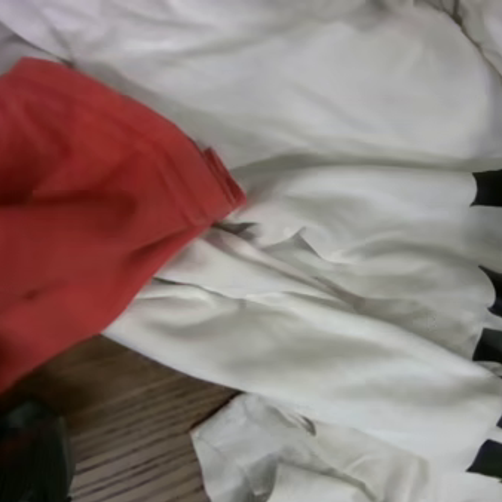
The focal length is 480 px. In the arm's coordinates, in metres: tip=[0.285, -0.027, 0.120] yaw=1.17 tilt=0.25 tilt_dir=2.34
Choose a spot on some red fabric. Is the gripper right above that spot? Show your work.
Red fabric: at (6, 253)
Where the gripper would land: (287, 297)
Gap right in the picture ≈ -0.105 m
Gap up in the picture ≈ 0.022 m
Picture right, in the arm's axes = (cos(yaw), sin(yaw)) = (cos(1.17), sin(1.17)) = (0.390, 0.921)
Picture up, in the arm's axes = (-sin(yaw), cos(yaw)) = (-0.921, 0.390)
Move = gap right * picture right + gap up * picture up = -0.105 * (0.390, 0.921) + 0.022 * (-0.921, 0.390) = (-0.061, -0.088) m
Target = tip + move = (0.285, -0.027) + (-0.061, -0.088) = (0.224, -0.115) m
Distance to move = sqrt((-0.061)^2 + (-0.088)^2) = 0.107 m
Lined up (within 0.02 m)? 0.107 >= 0.02, so no
